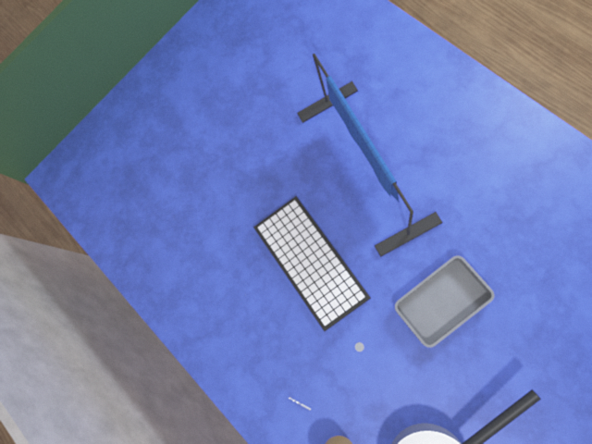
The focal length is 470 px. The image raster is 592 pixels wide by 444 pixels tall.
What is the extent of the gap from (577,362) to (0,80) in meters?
1.393

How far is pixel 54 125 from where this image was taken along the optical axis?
1.277 meters

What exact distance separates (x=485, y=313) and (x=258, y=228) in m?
0.544

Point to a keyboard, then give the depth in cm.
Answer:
(312, 264), 110.3 cm

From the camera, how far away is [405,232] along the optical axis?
1.079 metres

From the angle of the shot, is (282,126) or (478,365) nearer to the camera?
(478,365)

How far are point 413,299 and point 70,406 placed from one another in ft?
2.579

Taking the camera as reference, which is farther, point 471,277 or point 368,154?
point 471,277

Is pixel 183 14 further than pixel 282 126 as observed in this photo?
Yes

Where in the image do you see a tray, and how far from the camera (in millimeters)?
(444,302), 1039 millimeters

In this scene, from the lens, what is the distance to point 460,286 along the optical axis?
104.0 centimetres

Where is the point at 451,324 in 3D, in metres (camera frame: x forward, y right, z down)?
(1.026, 0.337, 0.221)

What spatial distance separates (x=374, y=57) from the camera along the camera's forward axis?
1203 mm

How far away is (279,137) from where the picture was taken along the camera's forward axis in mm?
1205

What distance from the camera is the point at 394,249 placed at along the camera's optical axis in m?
1.081

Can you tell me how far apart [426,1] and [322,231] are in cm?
137.7

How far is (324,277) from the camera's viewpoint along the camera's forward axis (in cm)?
108.8

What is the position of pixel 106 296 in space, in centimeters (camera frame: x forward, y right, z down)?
(166.5, -66.4, 26.1)

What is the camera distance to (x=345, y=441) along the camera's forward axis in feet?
3.238
